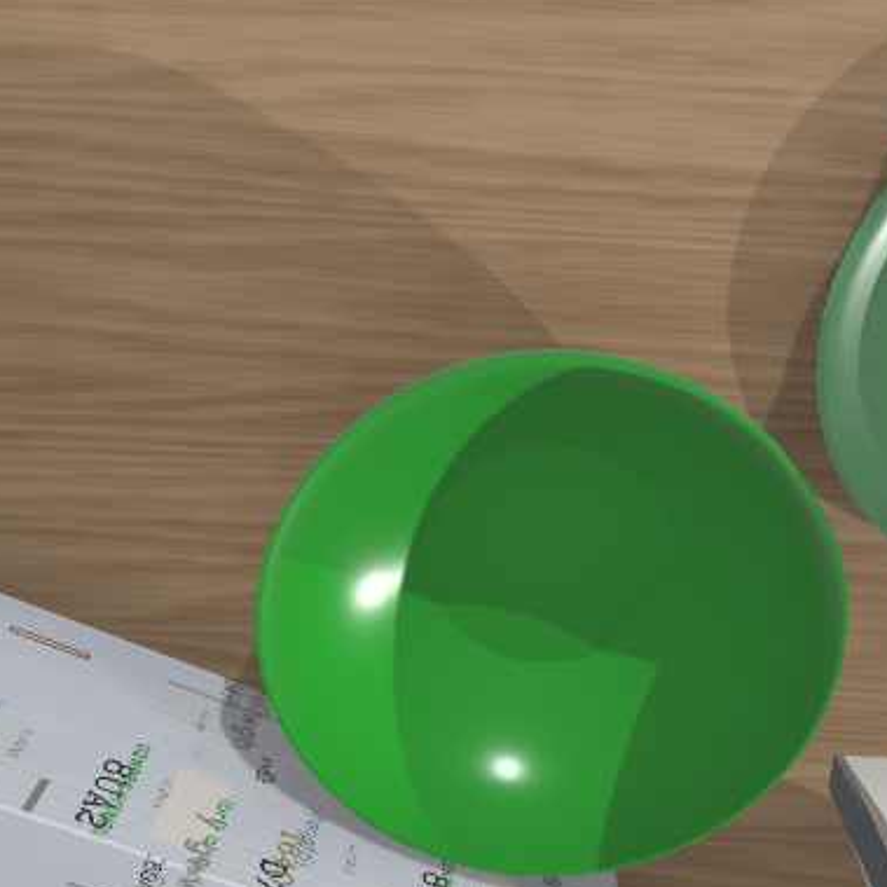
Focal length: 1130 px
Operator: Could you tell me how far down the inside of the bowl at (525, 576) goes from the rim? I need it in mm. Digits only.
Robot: 51
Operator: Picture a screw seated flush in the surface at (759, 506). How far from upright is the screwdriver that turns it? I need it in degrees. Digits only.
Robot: 49
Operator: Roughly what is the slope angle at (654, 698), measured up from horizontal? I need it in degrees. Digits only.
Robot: 39
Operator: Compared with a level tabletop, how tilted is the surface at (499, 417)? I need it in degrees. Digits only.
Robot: 36
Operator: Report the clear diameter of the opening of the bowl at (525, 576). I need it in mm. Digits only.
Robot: 145
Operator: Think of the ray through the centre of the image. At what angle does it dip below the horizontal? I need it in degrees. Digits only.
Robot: 70
